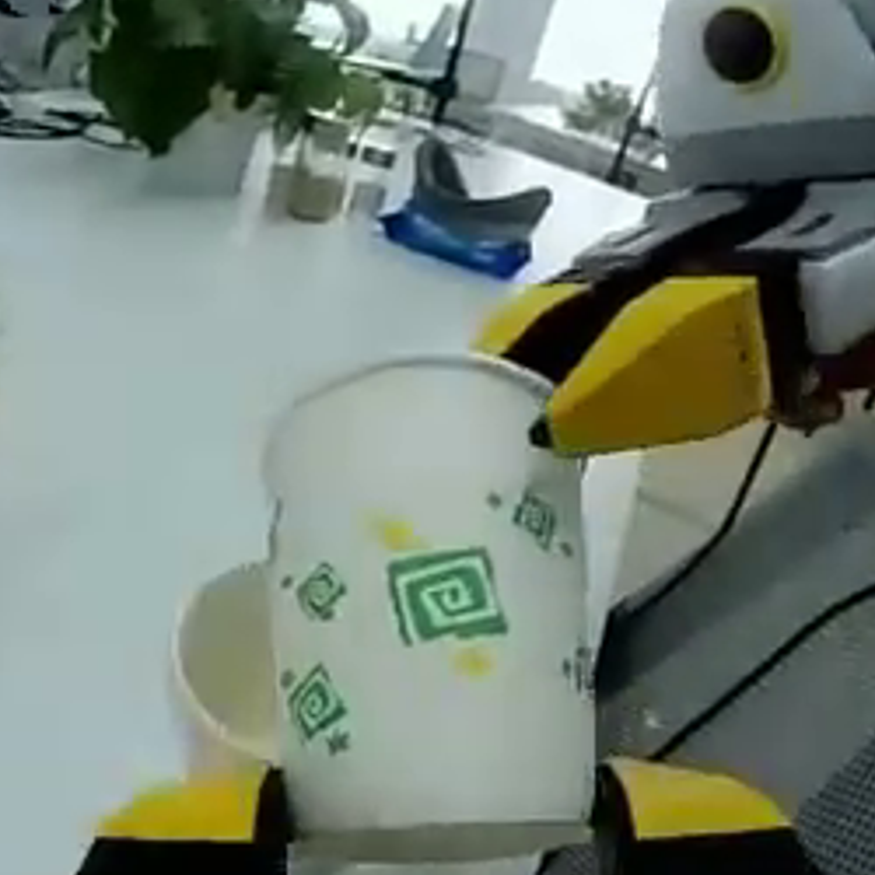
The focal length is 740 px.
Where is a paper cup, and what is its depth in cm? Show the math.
Pixel: (425, 561)
Edge pixels: (271, 599), (582, 585)
Span in the image = √((582 − 271)² + (599 − 585)²) = 311 px
True span ≈ 5.3 cm
Depth = focal length × true span / span in the image = 740 × 5.3 / 311 = 12.6 cm
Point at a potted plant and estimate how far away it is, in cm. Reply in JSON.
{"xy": [197, 40], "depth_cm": 65.1}
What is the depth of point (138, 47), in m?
0.674
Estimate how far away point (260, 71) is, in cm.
73.2
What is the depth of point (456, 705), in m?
0.103
